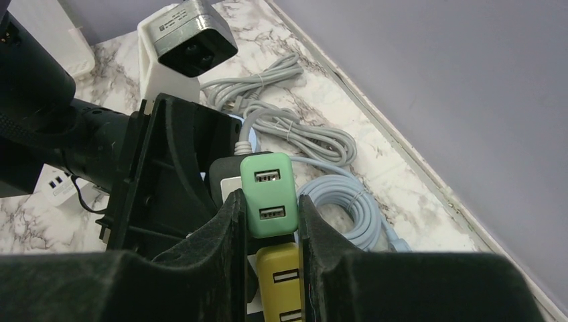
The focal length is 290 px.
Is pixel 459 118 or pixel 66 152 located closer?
pixel 66 152

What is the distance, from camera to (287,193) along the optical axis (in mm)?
139

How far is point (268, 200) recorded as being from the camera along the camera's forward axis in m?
0.138

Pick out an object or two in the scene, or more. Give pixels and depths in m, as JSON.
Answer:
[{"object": "yellow plug", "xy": [278, 281], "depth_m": 0.142}, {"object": "green plug", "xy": [268, 190], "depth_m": 0.139}]

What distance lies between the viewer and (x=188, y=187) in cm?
15.9

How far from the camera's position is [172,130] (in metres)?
0.156

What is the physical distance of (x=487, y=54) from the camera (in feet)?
0.870

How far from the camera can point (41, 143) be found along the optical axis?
185 mm

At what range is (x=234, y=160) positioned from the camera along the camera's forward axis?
6.99 inches

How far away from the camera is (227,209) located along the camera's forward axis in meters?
0.117

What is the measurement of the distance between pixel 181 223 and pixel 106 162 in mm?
69

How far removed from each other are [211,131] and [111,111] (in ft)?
0.240

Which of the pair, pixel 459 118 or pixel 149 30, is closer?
pixel 149 30

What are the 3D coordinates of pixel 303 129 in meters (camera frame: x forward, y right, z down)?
(0.408, 0.025, -0.047)

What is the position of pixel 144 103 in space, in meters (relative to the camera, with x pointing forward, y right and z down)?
(0.170, -0.083, -0.035)

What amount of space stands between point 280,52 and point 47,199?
439mm

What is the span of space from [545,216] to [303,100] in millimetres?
338

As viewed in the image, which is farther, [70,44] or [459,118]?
[70,44]
